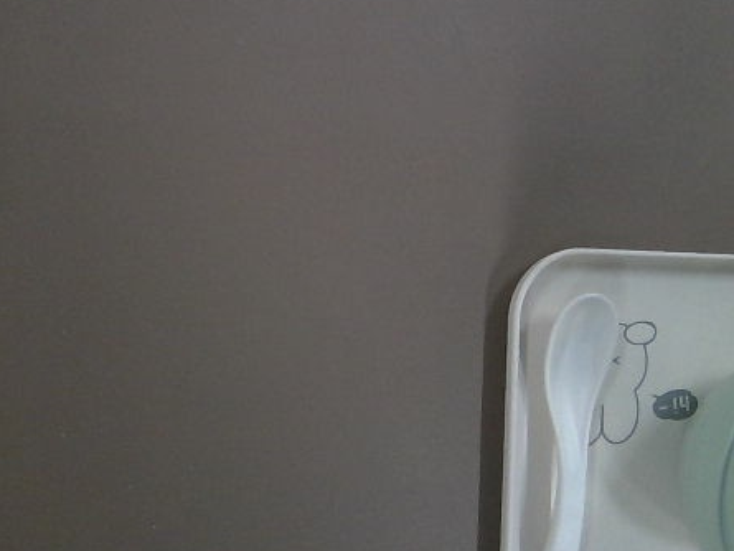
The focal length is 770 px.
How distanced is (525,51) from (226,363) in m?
0.20

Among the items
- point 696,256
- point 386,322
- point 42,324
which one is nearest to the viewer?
point 42,324

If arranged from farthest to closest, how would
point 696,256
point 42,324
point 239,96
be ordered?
1. point 696,256
2. point 239,96
3. point 42,324

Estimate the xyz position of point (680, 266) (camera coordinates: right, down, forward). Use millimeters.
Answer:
(161, -5, 400)

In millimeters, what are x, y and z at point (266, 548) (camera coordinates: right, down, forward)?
(-44, 121, 336)

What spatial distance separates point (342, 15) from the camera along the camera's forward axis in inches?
13.31

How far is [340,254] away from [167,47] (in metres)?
0.11

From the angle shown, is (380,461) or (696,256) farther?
(696,256)

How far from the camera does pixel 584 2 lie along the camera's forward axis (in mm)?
377

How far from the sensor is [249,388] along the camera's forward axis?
0.33m

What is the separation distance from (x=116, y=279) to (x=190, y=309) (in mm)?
33

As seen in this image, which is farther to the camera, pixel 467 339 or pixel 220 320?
pixel 467 339

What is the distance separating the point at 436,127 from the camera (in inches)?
13.96

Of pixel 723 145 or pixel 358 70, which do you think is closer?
pixel 358 70

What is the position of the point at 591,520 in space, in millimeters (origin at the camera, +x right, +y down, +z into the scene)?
(113, 123, 389)

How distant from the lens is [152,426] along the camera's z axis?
31.8 cm

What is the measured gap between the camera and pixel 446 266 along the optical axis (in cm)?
35.9

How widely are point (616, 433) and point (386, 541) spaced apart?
0.427 ft

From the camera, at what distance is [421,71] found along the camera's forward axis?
0.35 m

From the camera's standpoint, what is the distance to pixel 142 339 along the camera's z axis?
0.32 m

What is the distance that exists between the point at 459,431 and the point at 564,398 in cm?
5.2

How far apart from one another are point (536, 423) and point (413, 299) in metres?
0.09

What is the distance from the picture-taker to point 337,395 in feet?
1.13
